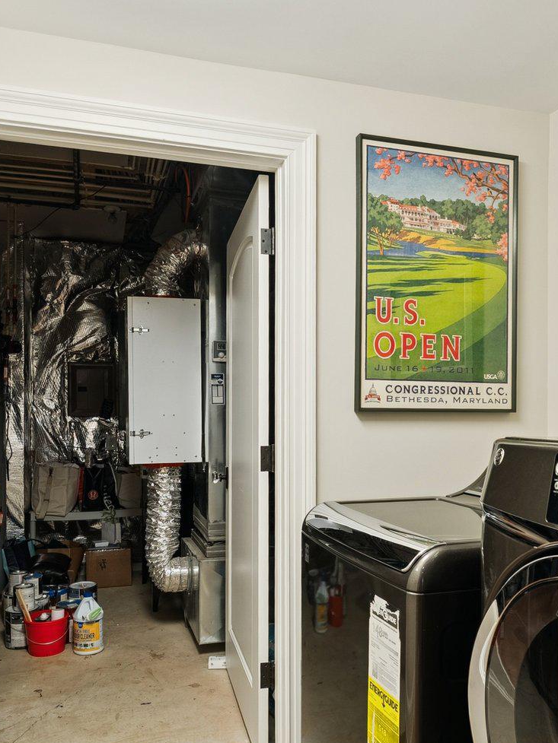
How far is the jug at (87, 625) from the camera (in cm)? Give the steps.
Opposite edges: (86, 595), (88, 655)
True span: about 31.2 cm
Span in the image = sqrt((88 - 86)^2 + (655 - 595)^2) = 60 px
Focal length: about 610 px
Distance = focal length * true span / span in the image = 610 * 31.2 / 60 = 317.2 cm
